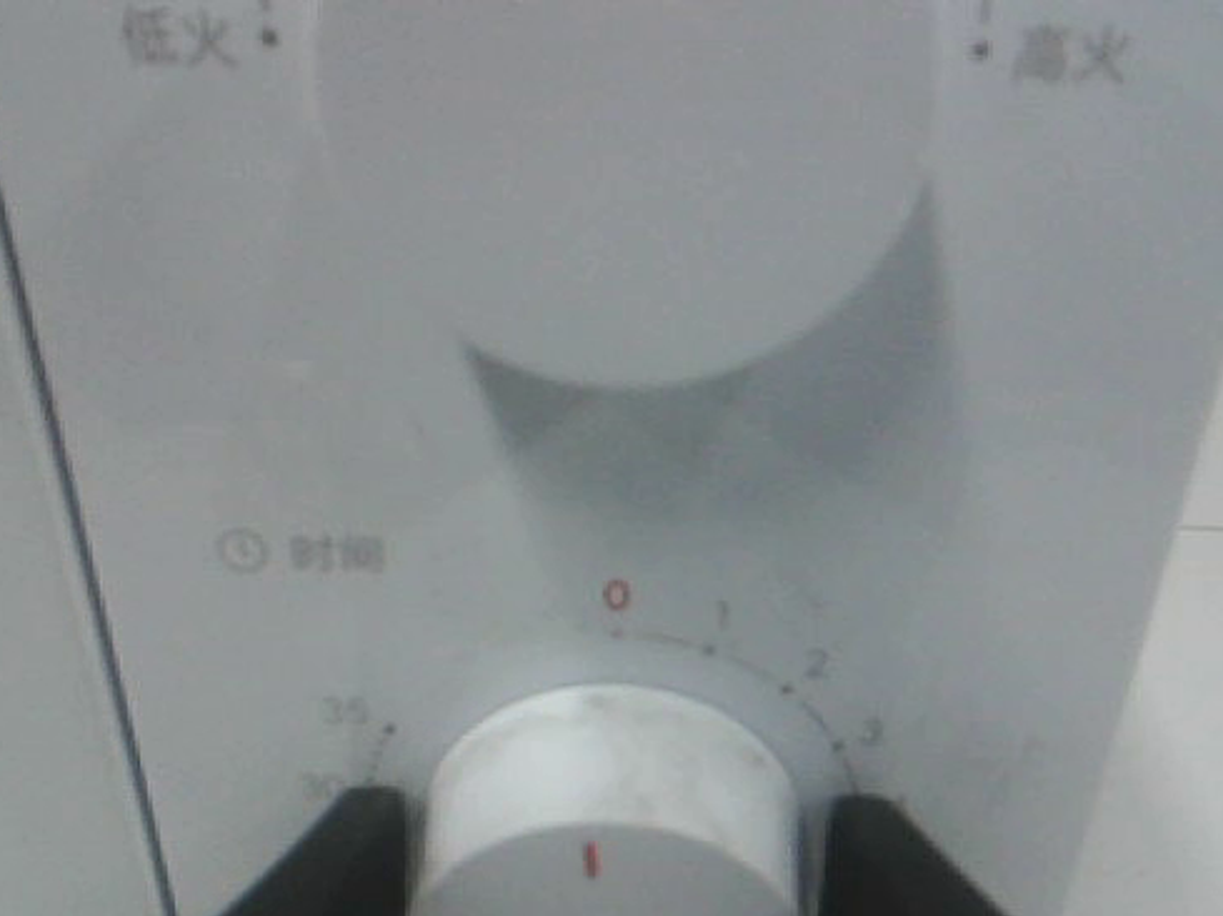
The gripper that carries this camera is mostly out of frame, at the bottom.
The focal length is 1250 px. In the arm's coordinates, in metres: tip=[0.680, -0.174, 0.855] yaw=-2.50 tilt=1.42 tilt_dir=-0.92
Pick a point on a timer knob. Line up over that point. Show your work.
Timer knob: at (611, 902)
Spot straight below the gripper: (626, 880)
Offset right in the picture ~ -0.002 m
Offset up in the picture ~ -0.014 m
Picture right, in the arm's axes = (cos(yaw), sin(yaw)) = (cos(-2.50), sin(-2.50)) = (-0.801, -0.598)
Picture up, in the arm's axes = (-sin(yaw), cos(yaw)) = (0.598, -0.801)
Move = offset right * picture right + offset up * picture up = -0.002 * (-0.801, -0.598) + (-0.014) * (0.598, -0.801) = (-0.007, 0.012) m
Target = tip + move = (0.680, -0.174) + (-0.007, 0.012) = (0.673, -0.162) m
Length of the move = sqrt((-0.007)**2 + 0.012**2) = 0.014 m
Lined up before the move (within 0.02 m)? 0.014 < 0.02, so yes
